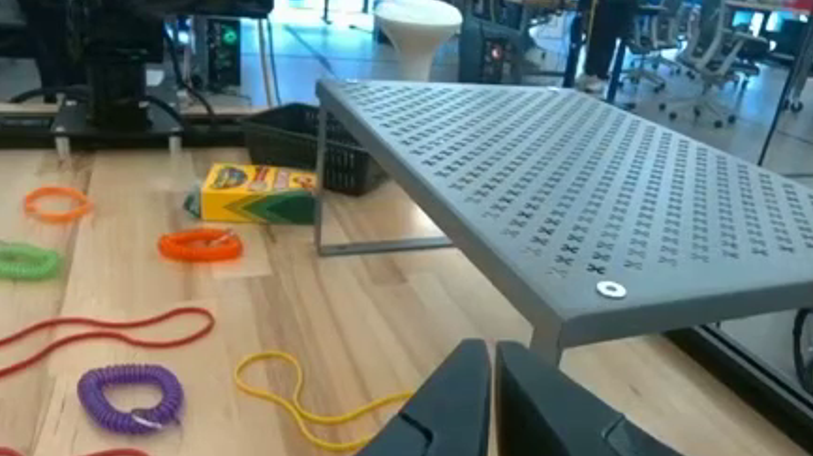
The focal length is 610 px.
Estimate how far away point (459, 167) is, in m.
0.287
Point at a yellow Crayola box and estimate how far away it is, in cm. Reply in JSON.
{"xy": [252, 192], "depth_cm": 51.7}
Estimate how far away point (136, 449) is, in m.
0.287
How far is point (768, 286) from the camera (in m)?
0.212
